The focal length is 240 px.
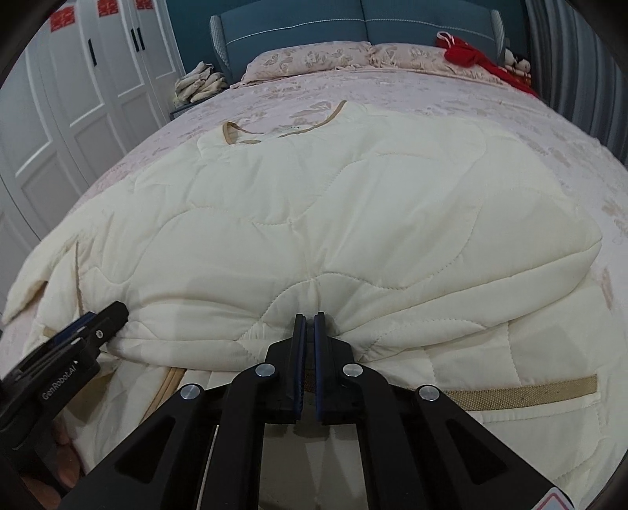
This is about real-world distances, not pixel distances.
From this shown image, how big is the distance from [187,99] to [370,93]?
1.482 m

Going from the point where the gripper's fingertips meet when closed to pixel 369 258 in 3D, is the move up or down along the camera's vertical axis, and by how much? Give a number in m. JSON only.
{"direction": "up", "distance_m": 0.039}

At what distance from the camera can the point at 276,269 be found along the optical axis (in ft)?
0.428

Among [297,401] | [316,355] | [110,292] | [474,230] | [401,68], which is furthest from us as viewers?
[401,68]

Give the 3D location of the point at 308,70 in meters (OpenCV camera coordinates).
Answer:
(-0.034, -0.906, 0.881)

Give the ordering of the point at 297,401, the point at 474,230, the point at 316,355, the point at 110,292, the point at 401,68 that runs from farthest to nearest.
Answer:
the point at 401,68 > the point at 110,292 > the point at 474,230 > the point at 316,355 > the point at 297,401

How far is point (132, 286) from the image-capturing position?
0.150m

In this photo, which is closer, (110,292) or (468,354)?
(468,354)

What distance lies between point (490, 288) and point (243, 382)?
117 mm

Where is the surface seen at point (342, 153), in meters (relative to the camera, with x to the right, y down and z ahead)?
(0.020, -0.085, 0.174)

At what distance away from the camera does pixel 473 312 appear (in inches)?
3.84

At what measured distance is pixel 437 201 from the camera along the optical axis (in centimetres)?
11.9

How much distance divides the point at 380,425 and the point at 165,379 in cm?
12.5

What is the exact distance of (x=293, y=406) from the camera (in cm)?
6.5

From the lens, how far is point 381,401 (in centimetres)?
6.2

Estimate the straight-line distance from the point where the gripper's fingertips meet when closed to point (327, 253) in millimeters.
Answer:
42

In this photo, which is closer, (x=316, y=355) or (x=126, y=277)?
(x=316, y=355)

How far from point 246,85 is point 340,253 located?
1249 millimetres

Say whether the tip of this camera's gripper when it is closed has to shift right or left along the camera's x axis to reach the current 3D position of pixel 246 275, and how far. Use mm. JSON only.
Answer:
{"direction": "left", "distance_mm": 39}

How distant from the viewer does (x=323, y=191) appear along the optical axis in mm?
153

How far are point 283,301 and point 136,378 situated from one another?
0.371 ft

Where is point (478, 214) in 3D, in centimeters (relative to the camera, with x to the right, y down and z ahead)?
(8.9, -2.7, 11.0)

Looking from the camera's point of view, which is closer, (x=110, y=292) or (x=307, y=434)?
(x=307, y=434)

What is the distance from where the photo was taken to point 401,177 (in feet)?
0.458

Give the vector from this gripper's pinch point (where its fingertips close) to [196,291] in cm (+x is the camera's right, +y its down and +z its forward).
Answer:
(-7.2, -2.0, 0.4)

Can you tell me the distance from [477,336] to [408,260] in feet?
0.177

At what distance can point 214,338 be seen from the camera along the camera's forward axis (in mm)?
122
